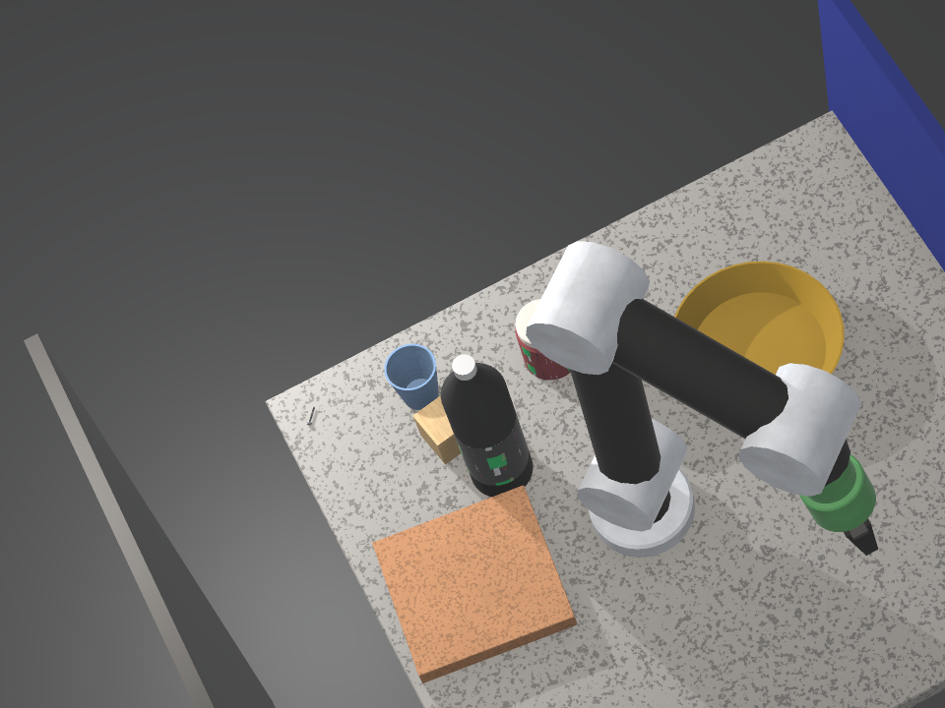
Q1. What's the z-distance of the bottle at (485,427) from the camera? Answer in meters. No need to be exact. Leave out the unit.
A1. 3.6

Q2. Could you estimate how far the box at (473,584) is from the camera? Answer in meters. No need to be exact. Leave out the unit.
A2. 3.7

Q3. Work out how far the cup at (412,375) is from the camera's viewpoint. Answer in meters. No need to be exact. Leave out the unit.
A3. 3.9

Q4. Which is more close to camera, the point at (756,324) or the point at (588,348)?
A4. point at (588,348)

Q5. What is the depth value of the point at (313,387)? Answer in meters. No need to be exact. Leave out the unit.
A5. 3.9

